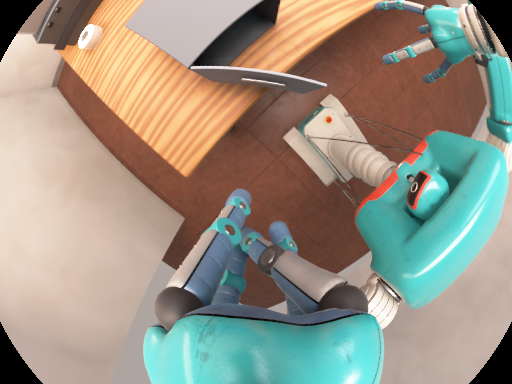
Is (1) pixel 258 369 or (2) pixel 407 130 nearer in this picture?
(1) pixel 258 369

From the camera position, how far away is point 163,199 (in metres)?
1.391

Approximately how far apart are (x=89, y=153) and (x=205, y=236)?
5.596ft

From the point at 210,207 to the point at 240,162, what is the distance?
472 millimetres

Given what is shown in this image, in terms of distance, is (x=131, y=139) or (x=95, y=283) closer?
(x=95, y=283)

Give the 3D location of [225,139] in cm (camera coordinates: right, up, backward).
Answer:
(-21.3, 36.6, -115.7)

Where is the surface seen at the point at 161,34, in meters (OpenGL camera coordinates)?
(-0.172, 0.286, -0.186)

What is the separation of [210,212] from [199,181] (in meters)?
0.294

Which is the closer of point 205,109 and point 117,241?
point 205,109

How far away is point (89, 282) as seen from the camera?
52.2 centimetres

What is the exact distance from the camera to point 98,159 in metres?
1.028

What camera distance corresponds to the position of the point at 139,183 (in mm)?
1290

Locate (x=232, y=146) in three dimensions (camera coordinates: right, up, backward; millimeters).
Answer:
(-165, 320, -1179)

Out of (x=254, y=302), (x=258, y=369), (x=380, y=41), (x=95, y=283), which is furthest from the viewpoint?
(x=254, y=302)

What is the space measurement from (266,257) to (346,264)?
2.171 metres

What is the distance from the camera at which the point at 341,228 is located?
4.918 ft

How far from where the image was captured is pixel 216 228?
0.072 meters

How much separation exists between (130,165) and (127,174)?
8.4cm

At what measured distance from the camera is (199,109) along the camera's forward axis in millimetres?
419

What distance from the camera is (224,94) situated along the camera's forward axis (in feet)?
1.315

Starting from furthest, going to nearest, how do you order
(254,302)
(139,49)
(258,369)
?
(254,302)
(139,49)
(258,369)

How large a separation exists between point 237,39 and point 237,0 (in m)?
0.176

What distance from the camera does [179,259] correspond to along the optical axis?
1.755m
